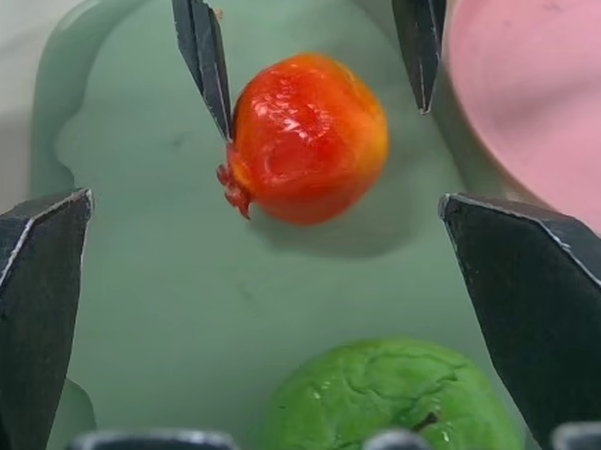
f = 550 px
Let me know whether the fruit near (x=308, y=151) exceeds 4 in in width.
no
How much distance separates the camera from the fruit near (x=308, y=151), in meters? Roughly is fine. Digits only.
0.20
